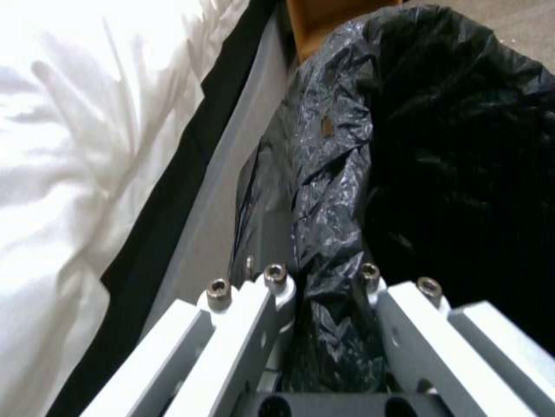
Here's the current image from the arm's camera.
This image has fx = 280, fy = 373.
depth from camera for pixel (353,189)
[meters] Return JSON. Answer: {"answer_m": 0.108}
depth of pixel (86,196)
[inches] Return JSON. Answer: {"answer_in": 11.5}
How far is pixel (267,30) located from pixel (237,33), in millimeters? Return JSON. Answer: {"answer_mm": 252}
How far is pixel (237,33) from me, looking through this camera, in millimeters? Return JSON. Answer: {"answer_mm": 796}
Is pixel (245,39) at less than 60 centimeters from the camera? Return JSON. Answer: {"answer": false}
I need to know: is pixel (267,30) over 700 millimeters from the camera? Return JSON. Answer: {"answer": true}
